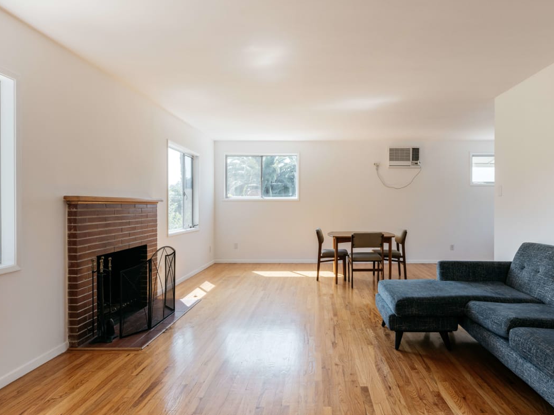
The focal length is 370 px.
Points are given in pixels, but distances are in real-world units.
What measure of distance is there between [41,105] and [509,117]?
4.38 meters

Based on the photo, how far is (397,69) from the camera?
10.9 feet

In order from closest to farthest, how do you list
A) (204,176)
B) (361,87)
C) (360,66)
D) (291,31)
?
(291,31) < (360,66) < (361,87) < (204,176)

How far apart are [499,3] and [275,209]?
216 inches

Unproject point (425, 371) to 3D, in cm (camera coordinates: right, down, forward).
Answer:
(106, 117, 254)

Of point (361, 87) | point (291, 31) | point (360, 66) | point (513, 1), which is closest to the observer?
point (513, 1)

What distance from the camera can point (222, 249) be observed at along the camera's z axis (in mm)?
7448

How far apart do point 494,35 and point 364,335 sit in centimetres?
264

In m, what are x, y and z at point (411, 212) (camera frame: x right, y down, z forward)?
(2.67, 0.09, 7.09)

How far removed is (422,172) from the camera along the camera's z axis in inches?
278

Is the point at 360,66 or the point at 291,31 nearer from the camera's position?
the point at 291,31

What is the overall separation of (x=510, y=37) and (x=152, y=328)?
3874mm

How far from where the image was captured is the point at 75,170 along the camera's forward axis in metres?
3.20

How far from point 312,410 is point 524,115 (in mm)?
3422

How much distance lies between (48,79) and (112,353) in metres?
2.17

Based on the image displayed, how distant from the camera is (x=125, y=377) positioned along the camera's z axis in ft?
8.45

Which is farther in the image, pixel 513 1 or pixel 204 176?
pixel 204 176

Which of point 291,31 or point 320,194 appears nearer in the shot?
point 291,31

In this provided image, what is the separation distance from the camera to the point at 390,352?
2.89 m

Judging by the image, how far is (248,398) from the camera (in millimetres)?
2241

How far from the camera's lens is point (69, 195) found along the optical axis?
10.1 feet

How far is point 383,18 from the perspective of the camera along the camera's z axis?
2.40 m

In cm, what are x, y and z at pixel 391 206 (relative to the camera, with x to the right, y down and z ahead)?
(229, -2, 713)
